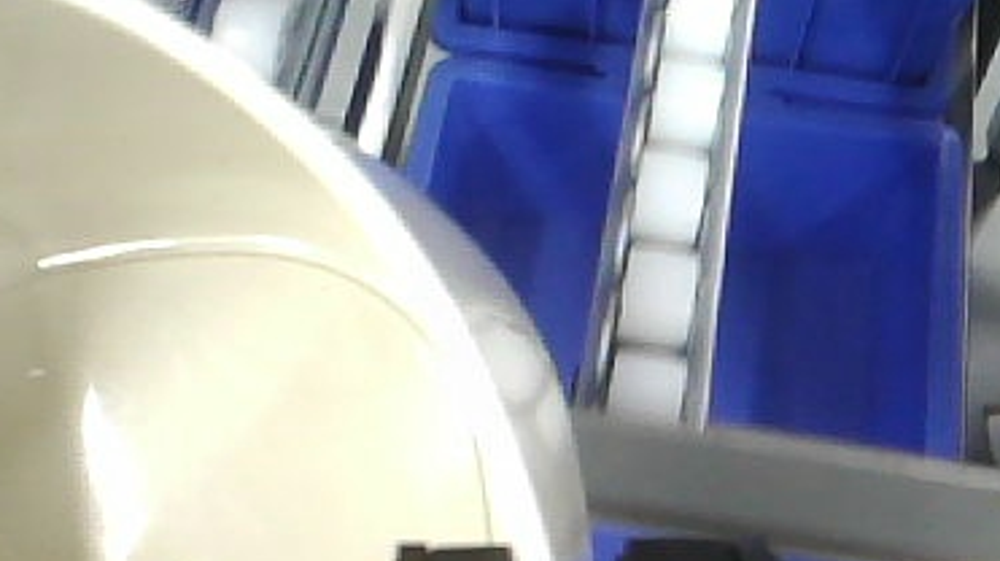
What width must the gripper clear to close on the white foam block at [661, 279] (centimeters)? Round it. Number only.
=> 2
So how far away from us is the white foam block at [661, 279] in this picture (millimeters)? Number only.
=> 415
